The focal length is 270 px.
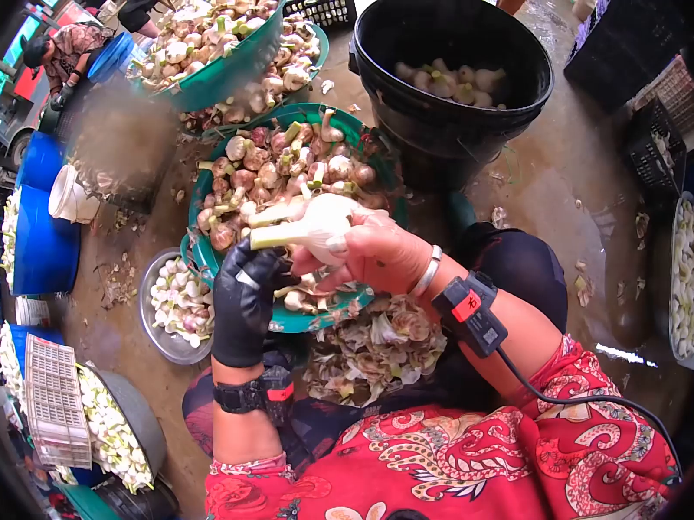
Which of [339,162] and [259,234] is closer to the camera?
[259,234]

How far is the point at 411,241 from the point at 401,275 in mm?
33

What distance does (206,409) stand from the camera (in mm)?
285

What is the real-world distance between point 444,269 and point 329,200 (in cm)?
12.5

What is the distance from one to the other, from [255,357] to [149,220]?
90.7 centimetres

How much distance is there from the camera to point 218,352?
25.3cm

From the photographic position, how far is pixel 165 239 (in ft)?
2.75

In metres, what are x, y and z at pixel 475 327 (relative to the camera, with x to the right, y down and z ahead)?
(0.101, 0.054, 0.188)

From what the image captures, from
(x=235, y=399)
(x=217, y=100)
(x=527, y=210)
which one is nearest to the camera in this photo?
(x=235, y=399)

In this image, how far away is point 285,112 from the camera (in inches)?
23.48

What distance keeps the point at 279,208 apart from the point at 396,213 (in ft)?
1.05

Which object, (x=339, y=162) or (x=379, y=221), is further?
(x=339, y=162)

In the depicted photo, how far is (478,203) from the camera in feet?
2.18

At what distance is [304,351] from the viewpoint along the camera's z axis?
2.268 feet

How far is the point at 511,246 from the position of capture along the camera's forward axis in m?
0.28

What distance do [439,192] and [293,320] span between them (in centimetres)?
47.3

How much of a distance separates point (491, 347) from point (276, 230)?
0.685 feet

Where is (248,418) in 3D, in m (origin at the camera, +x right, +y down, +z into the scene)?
(-0.112, 0.183, 0.250)

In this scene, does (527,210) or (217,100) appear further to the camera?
(527,210)

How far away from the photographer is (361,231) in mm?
214

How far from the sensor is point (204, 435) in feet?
0.88

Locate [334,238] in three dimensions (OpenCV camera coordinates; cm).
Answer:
(-1.0, -1.7, 21.1)

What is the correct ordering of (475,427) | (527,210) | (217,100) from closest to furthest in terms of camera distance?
(475,427), (217,100), (527,210)
